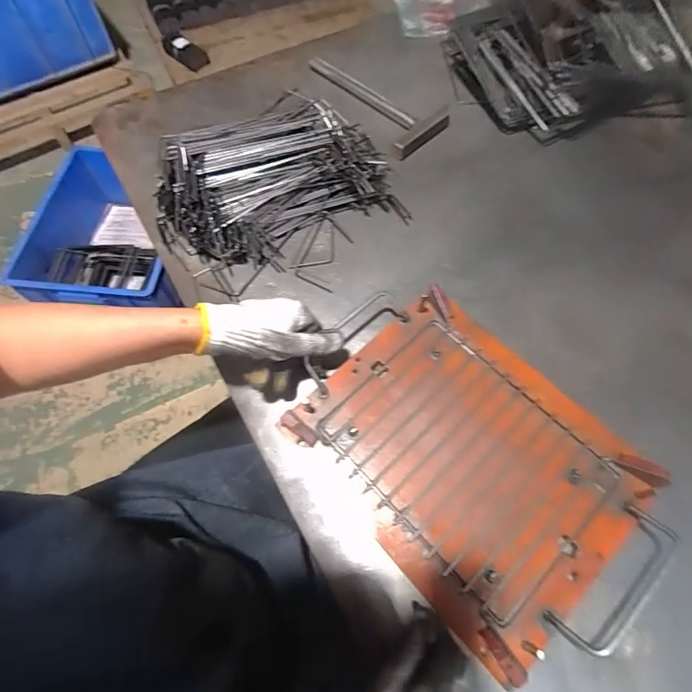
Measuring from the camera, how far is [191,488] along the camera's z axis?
1.661 feet

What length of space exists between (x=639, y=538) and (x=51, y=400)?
4.438 feet

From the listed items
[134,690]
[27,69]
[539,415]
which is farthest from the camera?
[27,69]

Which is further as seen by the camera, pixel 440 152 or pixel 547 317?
pixel 440 152

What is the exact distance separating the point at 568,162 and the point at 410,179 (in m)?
0.233

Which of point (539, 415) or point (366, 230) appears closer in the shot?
point (539, 415)

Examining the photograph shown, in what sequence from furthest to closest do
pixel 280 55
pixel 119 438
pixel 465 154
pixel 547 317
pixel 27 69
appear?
pixel 27 69 → pixel 119 438 → pixel 280 55 → pixel 465 154 → pixel 547 317

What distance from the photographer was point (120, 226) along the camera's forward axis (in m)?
1.458

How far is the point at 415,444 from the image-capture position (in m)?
0.435

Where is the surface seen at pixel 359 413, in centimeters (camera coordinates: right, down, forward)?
(1.4, 7.1, 45.1)

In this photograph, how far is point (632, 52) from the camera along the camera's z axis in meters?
0.676

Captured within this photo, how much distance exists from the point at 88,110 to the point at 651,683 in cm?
219.8

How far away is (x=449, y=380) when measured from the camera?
0.463 metres

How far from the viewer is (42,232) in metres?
1.433

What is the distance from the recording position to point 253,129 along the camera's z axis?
59.8 centimetres

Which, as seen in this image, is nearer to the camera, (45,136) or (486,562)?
(486,562)

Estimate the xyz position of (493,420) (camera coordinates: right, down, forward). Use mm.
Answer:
(154, 77, 443)

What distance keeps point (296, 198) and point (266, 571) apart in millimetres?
467

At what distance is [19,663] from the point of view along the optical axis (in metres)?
0.202

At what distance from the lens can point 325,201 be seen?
57.3 cm

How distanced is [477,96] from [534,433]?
0.543 metres

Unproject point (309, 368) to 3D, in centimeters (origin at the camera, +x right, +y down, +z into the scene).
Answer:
(-3.9, 2.4, 45.3)

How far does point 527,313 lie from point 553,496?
0.682 feet
